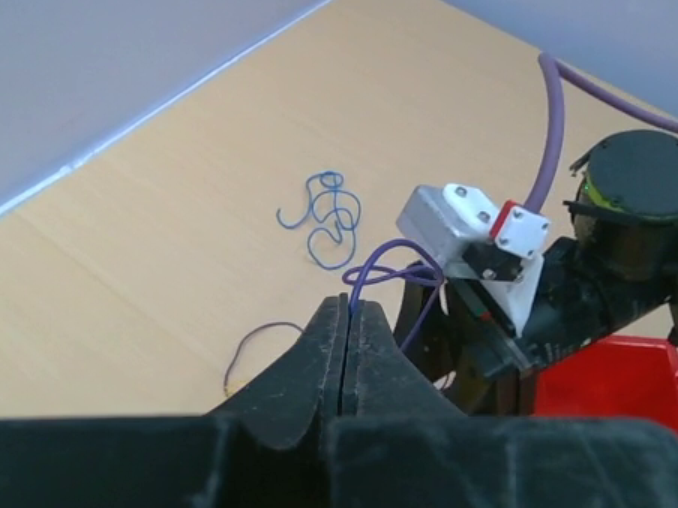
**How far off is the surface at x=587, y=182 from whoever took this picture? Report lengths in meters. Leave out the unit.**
0.268

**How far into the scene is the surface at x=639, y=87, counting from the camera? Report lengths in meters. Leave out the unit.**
0.749

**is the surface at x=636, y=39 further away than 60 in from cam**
no

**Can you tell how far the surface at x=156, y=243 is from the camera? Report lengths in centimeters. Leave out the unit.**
54.6

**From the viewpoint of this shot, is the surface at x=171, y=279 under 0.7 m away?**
yes

